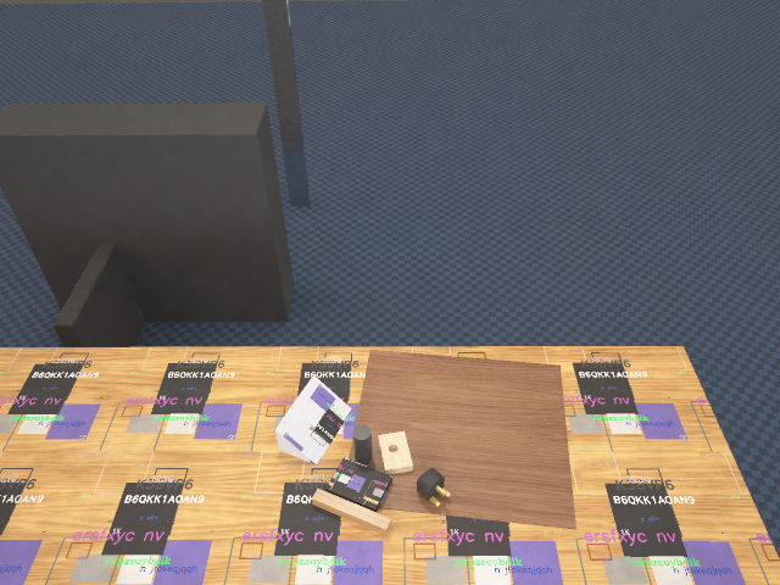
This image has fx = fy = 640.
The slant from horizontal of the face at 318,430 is 39°.
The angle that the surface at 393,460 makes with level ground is 0°.
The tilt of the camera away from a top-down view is 48°.
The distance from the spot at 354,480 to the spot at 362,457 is 4 centimetres.
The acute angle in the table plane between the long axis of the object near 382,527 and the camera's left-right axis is 24°.
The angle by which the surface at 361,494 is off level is 0°.
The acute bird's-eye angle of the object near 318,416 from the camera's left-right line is 65°.
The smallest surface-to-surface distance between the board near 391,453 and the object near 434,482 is 3 centimetres.
